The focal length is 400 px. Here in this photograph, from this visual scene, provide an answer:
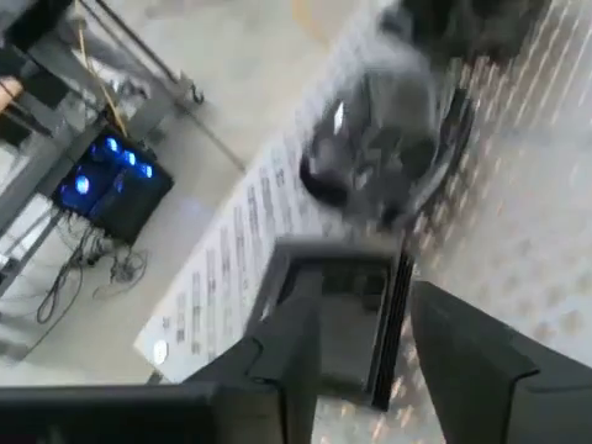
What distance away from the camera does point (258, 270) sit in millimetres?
223

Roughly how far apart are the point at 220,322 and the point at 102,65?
10.784 ft

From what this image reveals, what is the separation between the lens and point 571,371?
0.06 metres

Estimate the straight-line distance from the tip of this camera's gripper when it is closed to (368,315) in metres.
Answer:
0.04

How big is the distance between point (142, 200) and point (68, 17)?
107.5 cm

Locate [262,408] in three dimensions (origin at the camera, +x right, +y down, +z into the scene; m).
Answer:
(-0.004, 0.024, 0.050)

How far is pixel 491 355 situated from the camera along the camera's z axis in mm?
62

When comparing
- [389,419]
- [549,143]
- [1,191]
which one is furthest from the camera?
[1,191]

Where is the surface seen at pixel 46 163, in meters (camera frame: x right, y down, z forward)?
(-1.197, -0.281, 1.999)

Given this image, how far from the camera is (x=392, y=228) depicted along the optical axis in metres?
0.17

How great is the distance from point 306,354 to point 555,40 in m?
0.21

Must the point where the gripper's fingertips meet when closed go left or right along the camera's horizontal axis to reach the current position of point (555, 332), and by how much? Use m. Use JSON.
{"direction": "right", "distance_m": 0.071}

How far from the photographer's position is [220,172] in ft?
7.02

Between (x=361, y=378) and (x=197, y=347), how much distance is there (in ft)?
0.36

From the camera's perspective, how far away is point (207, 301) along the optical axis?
0.23 metres

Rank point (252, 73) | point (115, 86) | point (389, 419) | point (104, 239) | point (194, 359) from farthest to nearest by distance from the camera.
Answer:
1. point (115, 86)
2. point (252, 73)
3. point (104, 239)
4. point (194, 359)
5. point (389, 419)

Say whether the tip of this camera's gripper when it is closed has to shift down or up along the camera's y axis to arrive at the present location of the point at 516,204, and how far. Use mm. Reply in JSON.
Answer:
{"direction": "up", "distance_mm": 28}

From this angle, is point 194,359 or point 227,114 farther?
point 227,114

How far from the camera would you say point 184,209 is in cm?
212.9

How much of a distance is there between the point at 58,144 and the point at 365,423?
2249 millimetres

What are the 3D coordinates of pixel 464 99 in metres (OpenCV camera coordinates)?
(0.079, -0.058, 0.182)

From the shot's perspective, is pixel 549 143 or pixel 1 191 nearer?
pixel 549 143

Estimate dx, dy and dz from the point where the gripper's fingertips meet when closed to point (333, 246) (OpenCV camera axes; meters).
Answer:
(-0.002, -0.010, 0.058)

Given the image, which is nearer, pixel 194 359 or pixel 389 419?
pixel 389 419

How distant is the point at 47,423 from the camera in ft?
0.12

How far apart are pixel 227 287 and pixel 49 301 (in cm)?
254.7

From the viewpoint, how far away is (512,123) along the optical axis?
0.18 metres
